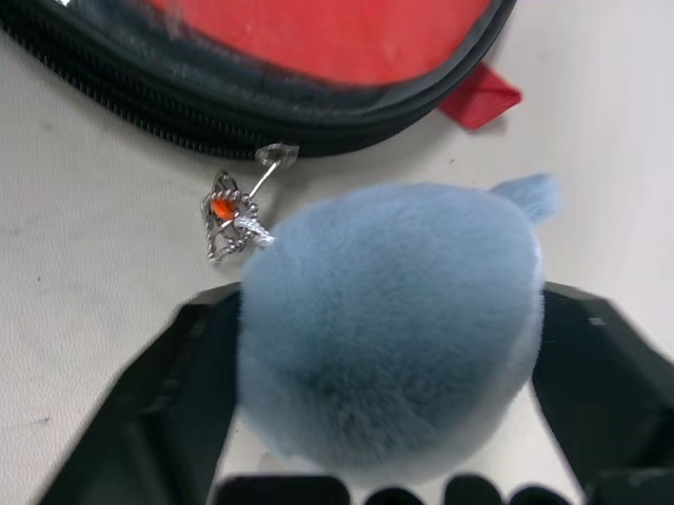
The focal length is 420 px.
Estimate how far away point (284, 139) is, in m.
0.122
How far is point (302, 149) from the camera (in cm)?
12.8
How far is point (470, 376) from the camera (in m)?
0.077
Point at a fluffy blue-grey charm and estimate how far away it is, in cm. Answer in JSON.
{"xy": [392, 312], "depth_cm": 7.9}
